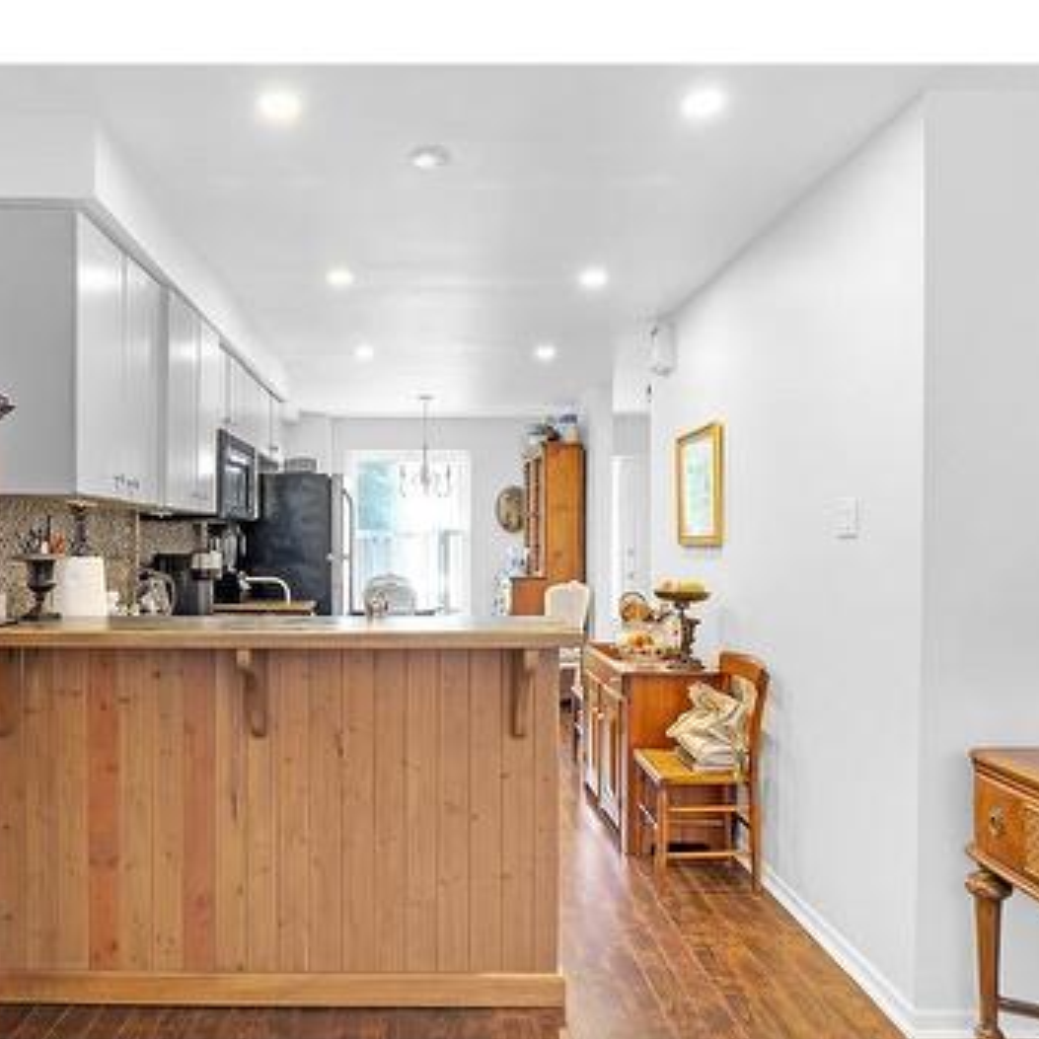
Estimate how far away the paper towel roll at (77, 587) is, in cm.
311.9
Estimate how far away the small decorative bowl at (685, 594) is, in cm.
408.2
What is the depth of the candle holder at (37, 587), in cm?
280.7
